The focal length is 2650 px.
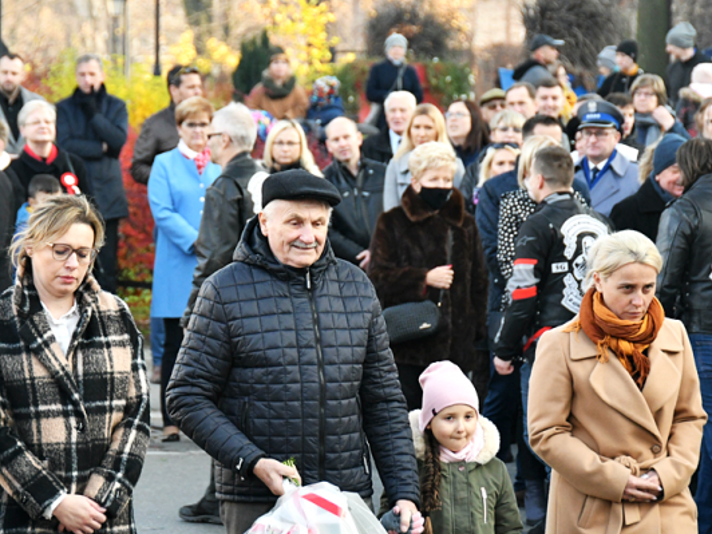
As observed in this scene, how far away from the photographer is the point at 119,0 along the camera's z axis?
64.4m

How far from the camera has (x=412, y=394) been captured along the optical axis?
14761 millimetres

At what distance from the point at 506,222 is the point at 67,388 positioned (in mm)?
6761

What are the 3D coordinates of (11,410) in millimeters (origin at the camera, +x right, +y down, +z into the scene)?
(-1164, 484, 8936)

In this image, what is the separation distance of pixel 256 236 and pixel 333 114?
833 inches

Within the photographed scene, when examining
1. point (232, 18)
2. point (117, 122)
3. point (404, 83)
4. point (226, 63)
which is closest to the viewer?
point (117, 122)

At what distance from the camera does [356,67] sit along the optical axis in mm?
45887

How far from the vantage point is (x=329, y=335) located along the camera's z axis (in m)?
8.85

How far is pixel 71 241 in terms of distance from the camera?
29.3 feet

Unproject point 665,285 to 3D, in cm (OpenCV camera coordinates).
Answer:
(165, 10, 1414)

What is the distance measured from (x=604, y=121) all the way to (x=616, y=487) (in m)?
8.73

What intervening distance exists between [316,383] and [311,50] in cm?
4488

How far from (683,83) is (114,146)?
1066 centimetres

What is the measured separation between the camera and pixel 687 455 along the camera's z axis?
979 cm

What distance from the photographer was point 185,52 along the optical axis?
59.3 metres

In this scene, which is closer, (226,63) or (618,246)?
(618,246)

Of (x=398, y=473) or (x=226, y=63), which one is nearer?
(x=398, y=473)

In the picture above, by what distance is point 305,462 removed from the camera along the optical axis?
346 inches

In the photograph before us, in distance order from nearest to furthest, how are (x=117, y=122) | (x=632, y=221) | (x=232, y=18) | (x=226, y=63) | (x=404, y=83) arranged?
1. (x=632, y=221)
2. (x=117, y=122)
3. (x=404, y=83)
4. (x=226, y=63)
5. (x=232, y=18)

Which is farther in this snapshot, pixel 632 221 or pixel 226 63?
pixel 226 63

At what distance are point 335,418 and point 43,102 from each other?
11.0 meters

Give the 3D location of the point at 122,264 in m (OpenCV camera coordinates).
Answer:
(-2.48, -0.03, 28.10)

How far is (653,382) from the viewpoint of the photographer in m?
9.75
